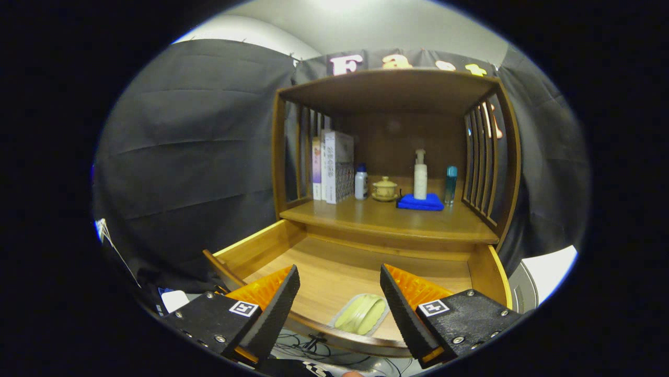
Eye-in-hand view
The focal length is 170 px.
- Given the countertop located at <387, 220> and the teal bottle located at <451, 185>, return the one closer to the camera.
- The countertop.
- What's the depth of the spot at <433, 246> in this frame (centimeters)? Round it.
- 36 cm.
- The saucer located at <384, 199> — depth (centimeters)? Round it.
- 53 cm.
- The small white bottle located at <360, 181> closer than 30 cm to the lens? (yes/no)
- No.
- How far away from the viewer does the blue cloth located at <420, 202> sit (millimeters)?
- 450 mm.
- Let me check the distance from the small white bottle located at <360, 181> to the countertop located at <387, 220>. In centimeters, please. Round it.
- 20 cm.
